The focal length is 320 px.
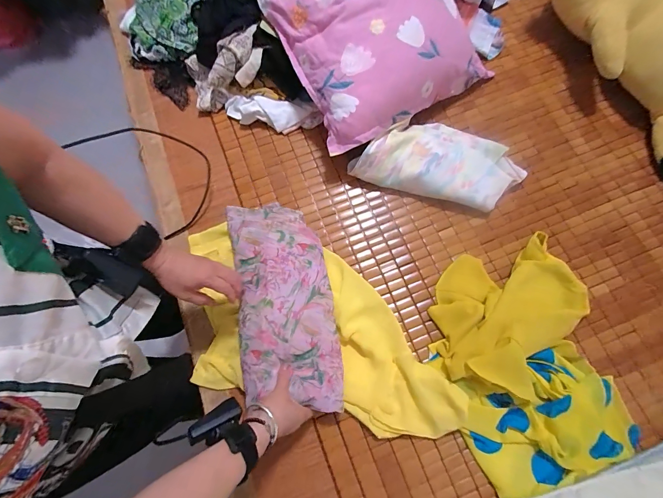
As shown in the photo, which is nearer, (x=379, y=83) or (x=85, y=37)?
(x=379, y=83)

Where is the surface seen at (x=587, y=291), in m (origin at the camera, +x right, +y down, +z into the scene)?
(0.470, 0.078, 0.588)

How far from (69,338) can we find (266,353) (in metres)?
0.325

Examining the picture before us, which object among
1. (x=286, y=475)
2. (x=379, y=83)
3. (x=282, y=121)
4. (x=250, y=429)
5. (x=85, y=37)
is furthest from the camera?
(x=85, y=37)

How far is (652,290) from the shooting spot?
1.949ft

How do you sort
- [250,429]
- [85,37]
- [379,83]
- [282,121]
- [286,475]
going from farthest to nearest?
[85,37], [282,121], [379,83], [286,475], [250,429]

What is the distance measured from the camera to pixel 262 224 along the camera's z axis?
595 mm

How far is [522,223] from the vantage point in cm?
64.8

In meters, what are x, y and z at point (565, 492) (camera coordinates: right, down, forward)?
(0.352, 0.365, 0.480)

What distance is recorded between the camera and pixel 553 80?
0.730 m

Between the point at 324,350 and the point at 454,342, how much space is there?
8.81 inches

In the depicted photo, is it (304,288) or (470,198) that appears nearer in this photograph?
(304,288)

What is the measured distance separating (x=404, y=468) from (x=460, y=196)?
0.494 m

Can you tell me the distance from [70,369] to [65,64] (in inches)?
77.46

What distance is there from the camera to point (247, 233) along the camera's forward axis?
0.588 metres

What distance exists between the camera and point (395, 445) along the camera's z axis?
0.534m

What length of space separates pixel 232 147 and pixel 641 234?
0.849 meters

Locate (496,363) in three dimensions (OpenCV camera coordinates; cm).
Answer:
(25.6, 17.8, 49.7)

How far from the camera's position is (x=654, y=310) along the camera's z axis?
581mm

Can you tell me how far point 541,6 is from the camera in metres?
0.788

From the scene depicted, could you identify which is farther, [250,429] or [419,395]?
[419,395]

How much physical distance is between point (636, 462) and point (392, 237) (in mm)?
513

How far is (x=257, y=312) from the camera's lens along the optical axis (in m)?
0.530
